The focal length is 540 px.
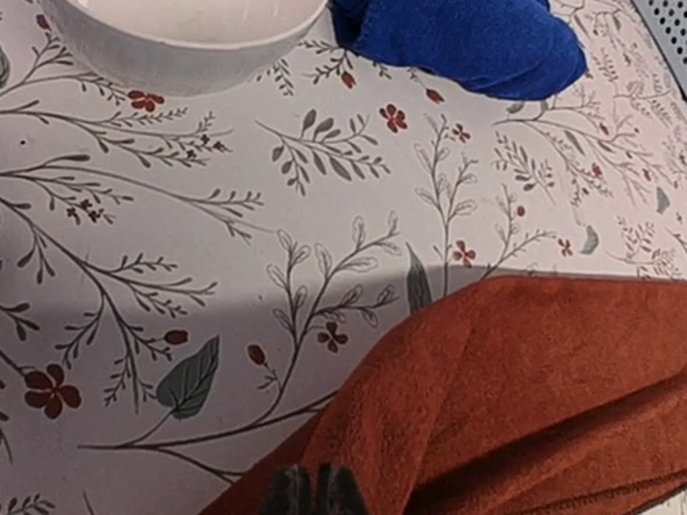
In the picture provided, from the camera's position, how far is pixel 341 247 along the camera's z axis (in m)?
0.234

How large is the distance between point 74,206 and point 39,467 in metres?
0.096

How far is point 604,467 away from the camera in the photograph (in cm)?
25.4

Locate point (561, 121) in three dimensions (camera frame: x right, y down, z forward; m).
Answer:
(0.156, -0.093, 0.356)

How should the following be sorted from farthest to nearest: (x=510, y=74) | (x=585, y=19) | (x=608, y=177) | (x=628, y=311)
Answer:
(x=585, y=19) → (x=608, y=177) → (x=628, y=311) → (x=510, y=74)

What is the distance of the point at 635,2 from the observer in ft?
1.798

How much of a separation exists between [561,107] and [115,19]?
303 mm

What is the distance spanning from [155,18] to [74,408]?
6.61 inches

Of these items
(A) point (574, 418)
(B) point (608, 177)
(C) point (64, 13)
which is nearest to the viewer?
(C) point (64, 13)

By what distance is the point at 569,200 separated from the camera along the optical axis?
32.7 centimetres

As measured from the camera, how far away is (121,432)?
0.167 metres

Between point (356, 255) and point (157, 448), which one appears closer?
point (157, 448)

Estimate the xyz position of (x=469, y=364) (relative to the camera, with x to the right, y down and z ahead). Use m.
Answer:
(0.056, 0.048, 0.236)

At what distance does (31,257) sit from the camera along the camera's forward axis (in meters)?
0.171

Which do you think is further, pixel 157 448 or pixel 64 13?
pixel 157 448

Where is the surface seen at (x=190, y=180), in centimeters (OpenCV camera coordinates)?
(-6.2, -3.1, 21.2)

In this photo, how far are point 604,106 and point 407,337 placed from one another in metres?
0.311

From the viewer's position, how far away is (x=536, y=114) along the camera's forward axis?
1.124 ft

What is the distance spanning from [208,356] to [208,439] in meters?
0.030

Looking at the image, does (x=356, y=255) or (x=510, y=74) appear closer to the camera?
(x=356, y=255)

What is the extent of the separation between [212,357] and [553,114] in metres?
0.288

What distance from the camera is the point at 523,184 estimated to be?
1.011ft

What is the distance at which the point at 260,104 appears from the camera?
240 mm
